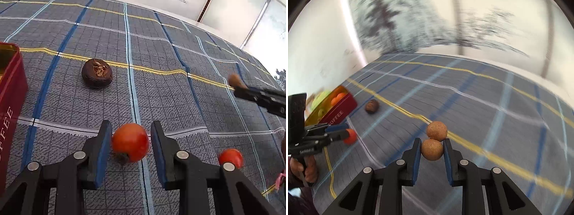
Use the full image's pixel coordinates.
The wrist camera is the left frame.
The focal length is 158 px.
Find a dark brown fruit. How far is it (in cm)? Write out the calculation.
Location: (96, 76)
Endpoints: (81, 73), (112, 73)
Size in the image = 112 − 81 = 31 px
Physical size ≈ 3.6 cm
Depth = focal length × physical size ÷ size in the image = 158 × 3.6 ÷ 31 = 18.3 cm
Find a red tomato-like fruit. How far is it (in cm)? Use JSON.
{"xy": [130, 142], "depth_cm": 11.7}
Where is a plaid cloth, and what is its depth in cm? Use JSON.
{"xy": [159, 64], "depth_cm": 25.7}
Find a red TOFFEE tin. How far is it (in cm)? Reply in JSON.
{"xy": [13, 75], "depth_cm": 10.6}
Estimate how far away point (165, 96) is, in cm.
20.5
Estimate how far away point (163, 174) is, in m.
0.07
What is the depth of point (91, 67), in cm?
17.5
